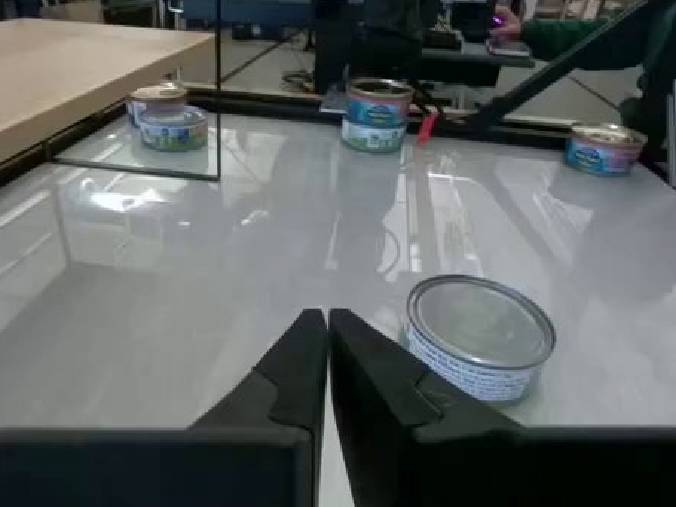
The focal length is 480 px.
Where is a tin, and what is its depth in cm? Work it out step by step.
Pixel: (171, 127)
Edge pixels: (140, 128), (207, 128)
Size in pixels = 207 - 140 = 67 px
Physical size ~ 8.1 cm
Distance from the camera = focal length * physical size / size in pixels = 480 * 8.1 / 67 = 58.0 cm
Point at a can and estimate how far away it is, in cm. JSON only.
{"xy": [479, 330], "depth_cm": 28.0}
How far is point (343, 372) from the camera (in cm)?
8.6
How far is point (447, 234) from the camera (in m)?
0.446
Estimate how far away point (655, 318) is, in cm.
35.3
